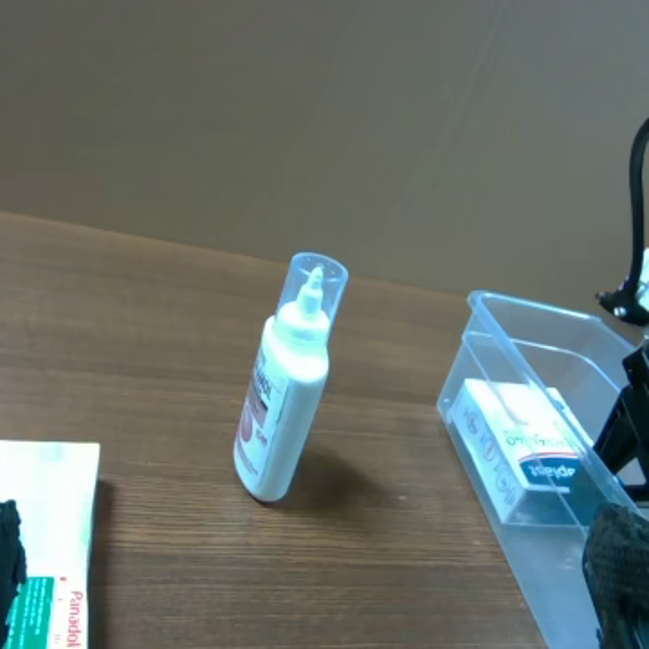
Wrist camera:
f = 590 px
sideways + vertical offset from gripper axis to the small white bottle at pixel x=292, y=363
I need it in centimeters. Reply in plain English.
Aligning the claw with the small white bottle at pixel x=292, y=363 in the tool frame takes 0.7cm to the left and 7.1cm down.

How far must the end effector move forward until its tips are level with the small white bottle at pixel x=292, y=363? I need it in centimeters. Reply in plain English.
Counting only the direction the gripper points, the small white bottle at pixel x=292, y=363 is ahead of the jaw tips by 18.0cm.

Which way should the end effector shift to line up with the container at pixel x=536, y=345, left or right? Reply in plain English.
To grasp the container at pixel x=536, y=345, the jaws have to slide right.

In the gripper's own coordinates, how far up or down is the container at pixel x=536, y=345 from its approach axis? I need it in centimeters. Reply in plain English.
The up/down offset of the container at pixel x=536, y=345 from the tool axis, in the end effector's frame, is 14.4cm down.

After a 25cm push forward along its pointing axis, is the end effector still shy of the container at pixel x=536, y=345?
Yes.

